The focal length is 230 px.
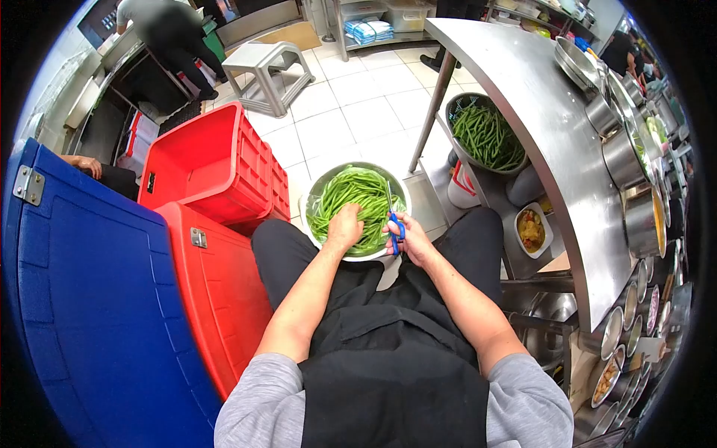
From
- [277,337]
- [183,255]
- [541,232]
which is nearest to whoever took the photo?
[277,337]

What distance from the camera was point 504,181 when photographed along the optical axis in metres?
0.594

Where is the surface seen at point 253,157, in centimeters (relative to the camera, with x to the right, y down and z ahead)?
(-36.0, -25.7, 74.6)

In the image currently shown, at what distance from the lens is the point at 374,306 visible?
1.499ft

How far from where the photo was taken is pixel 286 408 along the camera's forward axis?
207mm

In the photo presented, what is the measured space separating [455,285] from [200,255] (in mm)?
624

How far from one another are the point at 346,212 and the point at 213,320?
440mm

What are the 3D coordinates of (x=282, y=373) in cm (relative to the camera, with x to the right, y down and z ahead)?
(-10.7, 22.1, 28.6)

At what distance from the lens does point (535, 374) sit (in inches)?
8.00

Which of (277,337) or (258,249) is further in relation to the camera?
(258,249)

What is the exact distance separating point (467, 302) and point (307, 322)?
1.090ft

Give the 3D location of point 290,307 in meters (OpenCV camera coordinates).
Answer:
(-0.123, 0.155, 0.420)

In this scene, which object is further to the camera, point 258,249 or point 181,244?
point 258,249

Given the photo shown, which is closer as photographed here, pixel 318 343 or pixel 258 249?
pixel 318 343

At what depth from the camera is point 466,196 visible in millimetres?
781

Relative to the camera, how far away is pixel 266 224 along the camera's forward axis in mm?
563

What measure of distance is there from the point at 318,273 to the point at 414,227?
0.244 metres

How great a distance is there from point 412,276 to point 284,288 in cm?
31.6

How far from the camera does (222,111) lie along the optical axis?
0.872 m

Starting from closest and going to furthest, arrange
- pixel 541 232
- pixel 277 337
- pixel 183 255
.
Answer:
pixel 277 337, pixel 183 255, pixel 541 232

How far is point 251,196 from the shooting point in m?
0.748

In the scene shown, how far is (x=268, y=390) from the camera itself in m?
0.240

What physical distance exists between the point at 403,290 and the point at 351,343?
0.222m
